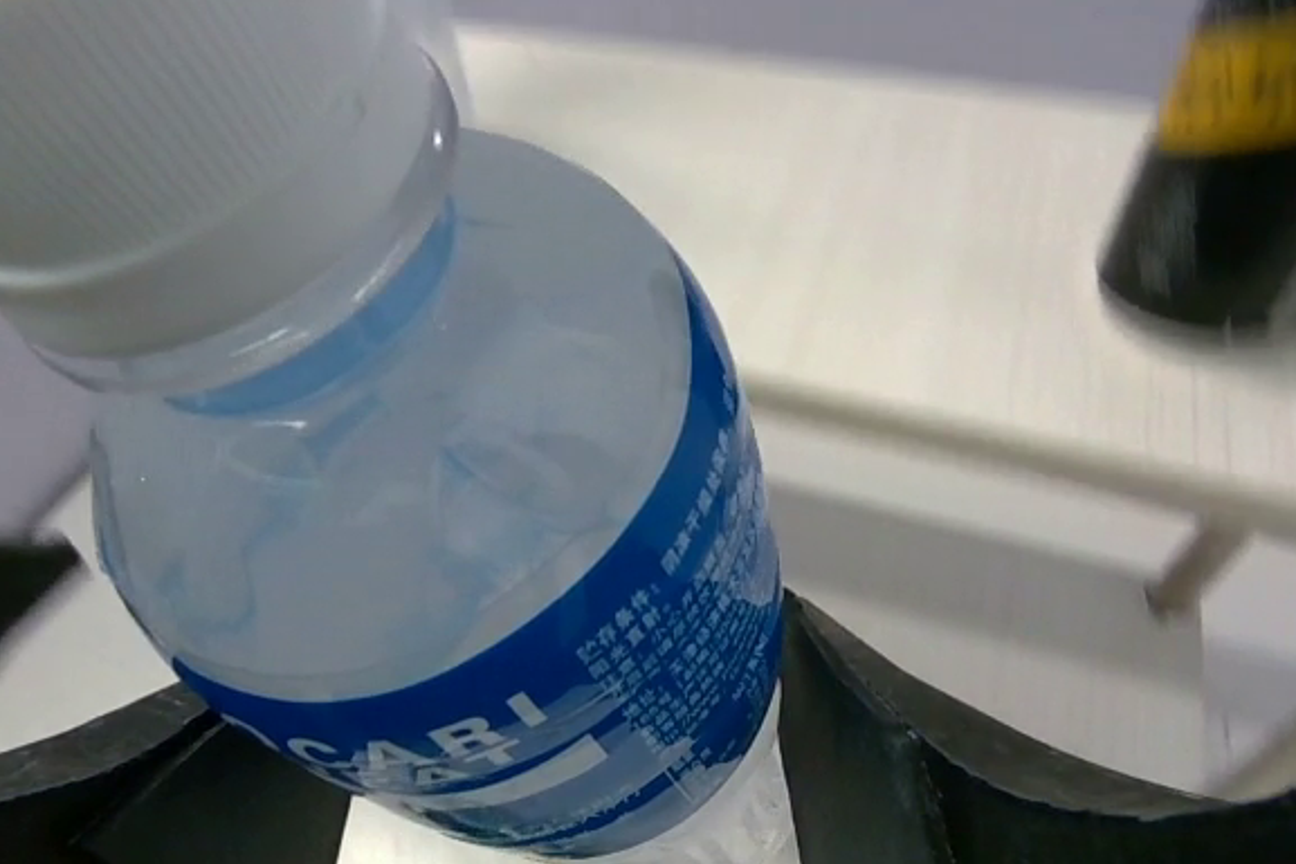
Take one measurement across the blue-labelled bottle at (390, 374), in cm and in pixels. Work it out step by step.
Real size ≈ 6.1 cm
Edges: (101, 554), (641, 219)
Size in pixels = √((641 - 101)² + (554 - 219)²) = 635 px
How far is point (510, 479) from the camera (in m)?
0.07
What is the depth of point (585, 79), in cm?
38.7
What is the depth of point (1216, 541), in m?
0.48
